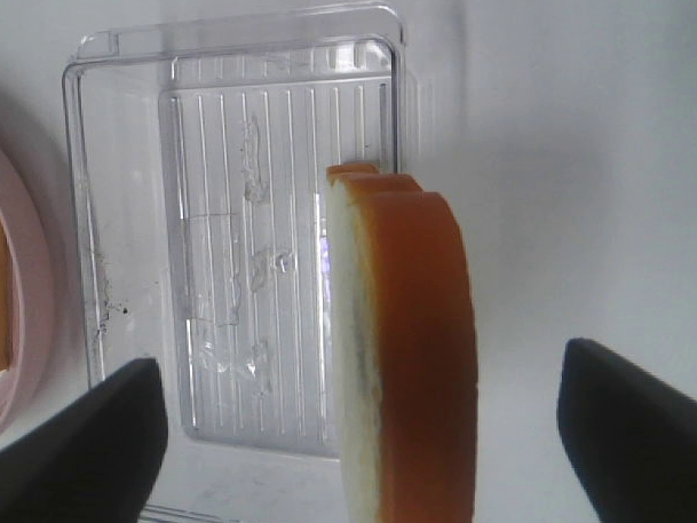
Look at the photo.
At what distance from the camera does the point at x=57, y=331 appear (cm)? 30.4 cm
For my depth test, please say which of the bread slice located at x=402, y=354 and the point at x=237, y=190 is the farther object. the point at x=237, y=190
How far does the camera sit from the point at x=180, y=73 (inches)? 10.2 in
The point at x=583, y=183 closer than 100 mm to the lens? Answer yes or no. no
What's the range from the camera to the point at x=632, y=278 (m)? 0.217 m
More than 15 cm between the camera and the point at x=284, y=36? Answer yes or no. yes
